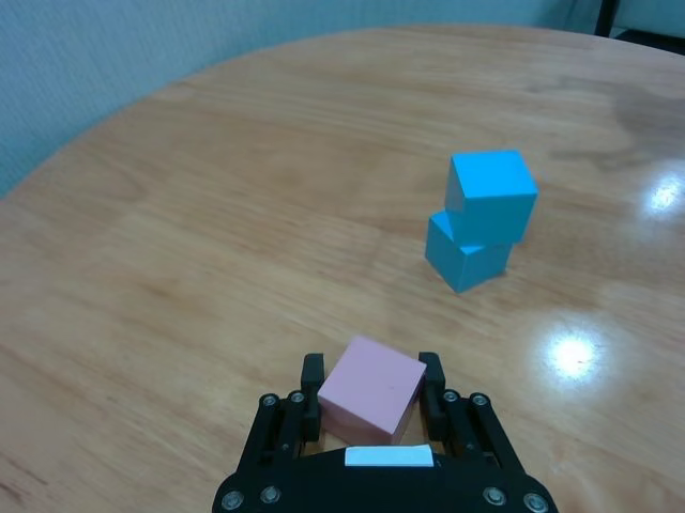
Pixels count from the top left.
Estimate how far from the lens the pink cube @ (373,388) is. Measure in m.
Approximately 0.152 metres
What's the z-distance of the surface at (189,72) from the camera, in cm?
Approximately 40.9 centimetres
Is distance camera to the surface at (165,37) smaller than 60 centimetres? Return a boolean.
True
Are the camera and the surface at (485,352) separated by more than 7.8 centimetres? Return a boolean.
True
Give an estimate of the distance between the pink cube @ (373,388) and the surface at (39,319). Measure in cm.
Approximately 19.0 centimetres
